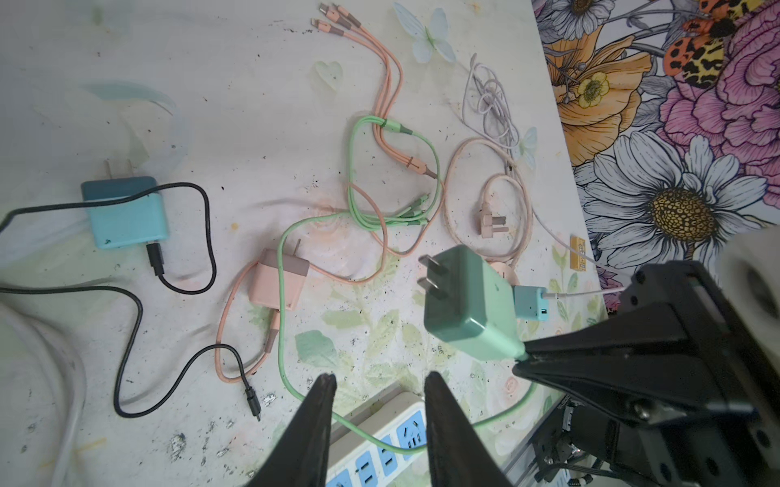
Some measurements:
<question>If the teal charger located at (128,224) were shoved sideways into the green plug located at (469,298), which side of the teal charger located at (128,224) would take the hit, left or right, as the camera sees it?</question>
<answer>right</answer>
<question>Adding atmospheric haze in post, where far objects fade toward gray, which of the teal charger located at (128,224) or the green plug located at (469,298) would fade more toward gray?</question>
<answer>the teal charger</answer>
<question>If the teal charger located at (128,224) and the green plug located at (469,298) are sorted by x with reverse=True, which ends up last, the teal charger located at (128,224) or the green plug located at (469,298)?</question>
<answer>the teal charger</answer>
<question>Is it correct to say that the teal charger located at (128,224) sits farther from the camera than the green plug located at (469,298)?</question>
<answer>yes</answer>
